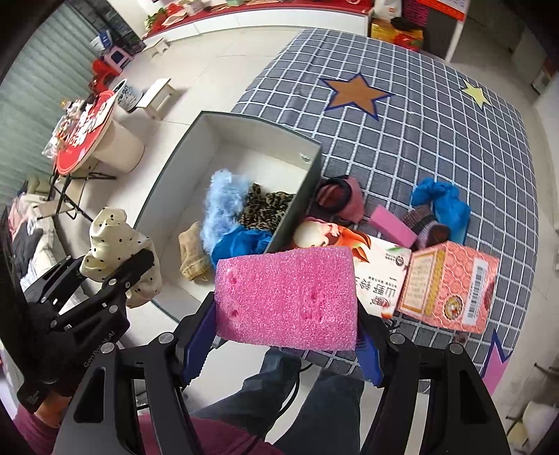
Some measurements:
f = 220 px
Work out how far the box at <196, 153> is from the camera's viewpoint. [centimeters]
around 32.1 centimetres
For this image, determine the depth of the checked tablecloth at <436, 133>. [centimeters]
around 30.3 centimetres
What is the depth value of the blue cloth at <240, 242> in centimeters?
around 24.7 centimetres
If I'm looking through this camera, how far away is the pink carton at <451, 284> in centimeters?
around 14.2 centimetres
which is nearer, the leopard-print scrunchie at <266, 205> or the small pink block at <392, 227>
the small pink block
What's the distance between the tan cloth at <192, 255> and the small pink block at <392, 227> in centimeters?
around 28.2 centimetres
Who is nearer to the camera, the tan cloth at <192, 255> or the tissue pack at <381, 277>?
the tissue pack
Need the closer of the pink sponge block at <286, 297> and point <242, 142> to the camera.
the pink sponge block at <286, 297>
